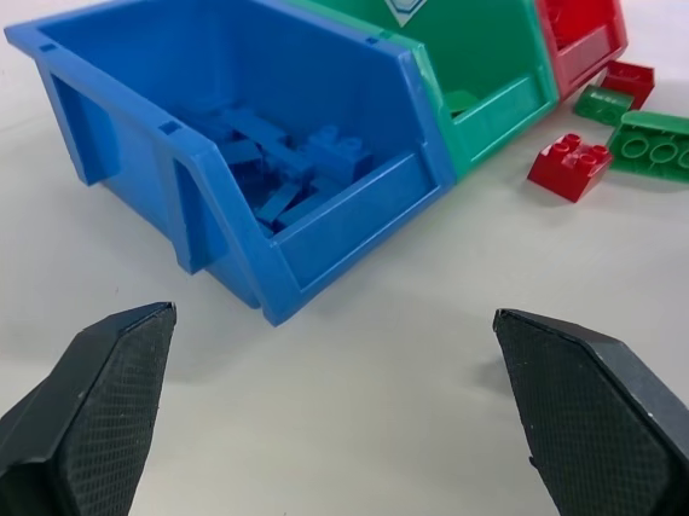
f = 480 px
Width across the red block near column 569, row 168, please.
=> 3.5 cm.
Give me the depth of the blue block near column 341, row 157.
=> 23.4 cm.
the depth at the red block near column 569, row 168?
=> 27.0 cm.
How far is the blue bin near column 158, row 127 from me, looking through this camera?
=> 17.3 cm.
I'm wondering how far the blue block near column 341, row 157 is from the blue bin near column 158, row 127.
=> 9.4 cm.
